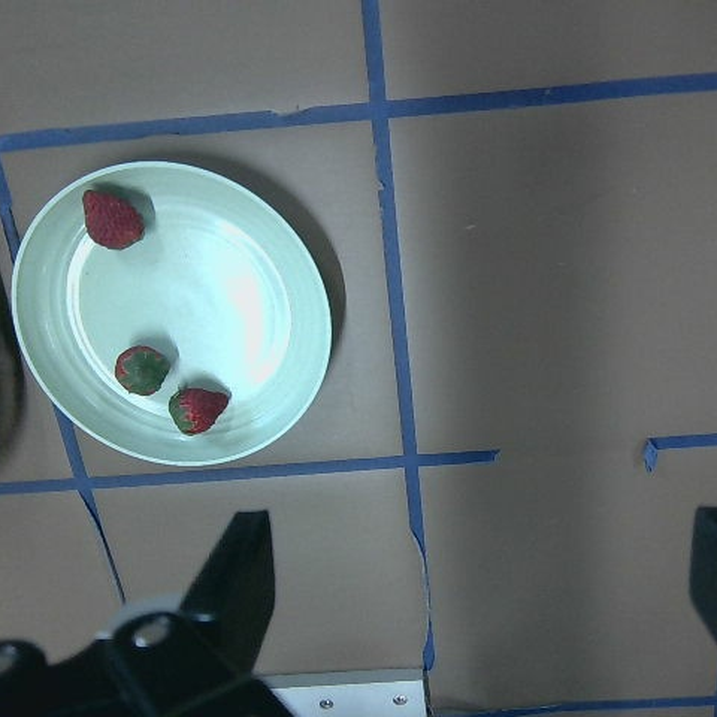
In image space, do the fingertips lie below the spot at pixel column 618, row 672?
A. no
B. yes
A
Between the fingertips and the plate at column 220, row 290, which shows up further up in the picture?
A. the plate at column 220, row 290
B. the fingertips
A
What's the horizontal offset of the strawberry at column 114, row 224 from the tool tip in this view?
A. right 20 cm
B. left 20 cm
B
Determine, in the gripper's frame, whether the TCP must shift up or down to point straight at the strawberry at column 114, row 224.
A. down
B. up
B
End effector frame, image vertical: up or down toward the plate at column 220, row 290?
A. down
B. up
B
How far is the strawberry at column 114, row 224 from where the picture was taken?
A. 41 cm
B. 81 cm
A
